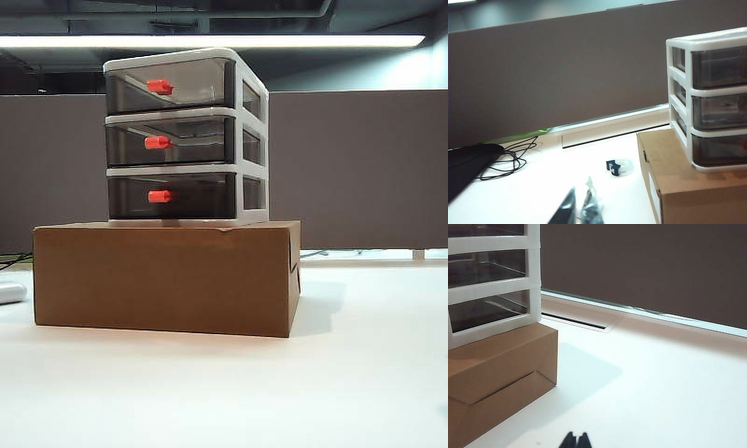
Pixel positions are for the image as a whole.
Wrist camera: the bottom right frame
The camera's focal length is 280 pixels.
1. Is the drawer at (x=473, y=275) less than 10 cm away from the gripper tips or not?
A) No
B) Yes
A
